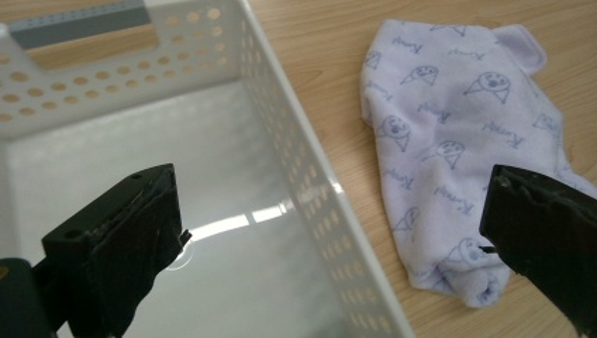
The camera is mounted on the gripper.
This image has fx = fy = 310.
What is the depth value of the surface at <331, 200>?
17.3 cm
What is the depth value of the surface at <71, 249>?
5.4 cm
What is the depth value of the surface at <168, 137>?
25.1 cm
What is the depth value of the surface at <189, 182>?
23.9 cm
